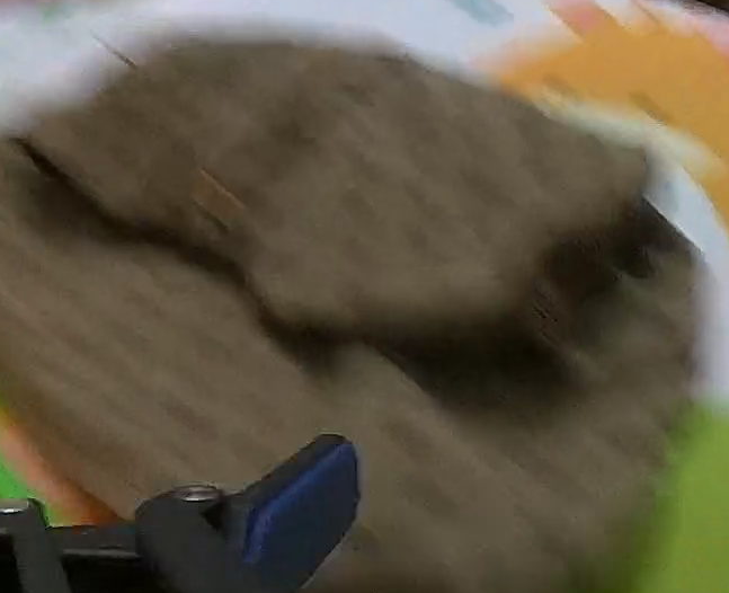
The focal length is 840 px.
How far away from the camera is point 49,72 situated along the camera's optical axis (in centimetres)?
56.6

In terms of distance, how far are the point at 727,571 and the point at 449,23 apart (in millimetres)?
498

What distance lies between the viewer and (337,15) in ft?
2.11

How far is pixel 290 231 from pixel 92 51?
385mm

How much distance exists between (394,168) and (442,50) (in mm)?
294

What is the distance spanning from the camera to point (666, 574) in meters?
0.22

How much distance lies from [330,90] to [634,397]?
173 mm

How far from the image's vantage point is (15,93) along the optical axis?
533 mm

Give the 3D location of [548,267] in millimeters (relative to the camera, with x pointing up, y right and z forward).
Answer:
(10, 62, 280)

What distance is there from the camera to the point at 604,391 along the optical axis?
0.27 metres

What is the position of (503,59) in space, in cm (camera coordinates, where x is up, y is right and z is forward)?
(16.2, 9.1, 55.4)

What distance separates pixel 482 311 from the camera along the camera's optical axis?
26.6cm

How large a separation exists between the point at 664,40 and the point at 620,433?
1.339 feet

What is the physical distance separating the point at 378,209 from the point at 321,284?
3.6 centimetres

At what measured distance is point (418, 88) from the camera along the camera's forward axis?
0.34 meters

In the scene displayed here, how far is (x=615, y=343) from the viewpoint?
11.04 inches

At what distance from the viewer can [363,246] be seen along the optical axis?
0.29 metres

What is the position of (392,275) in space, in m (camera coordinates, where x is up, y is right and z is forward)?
(0.007, 0.009, 0.277)
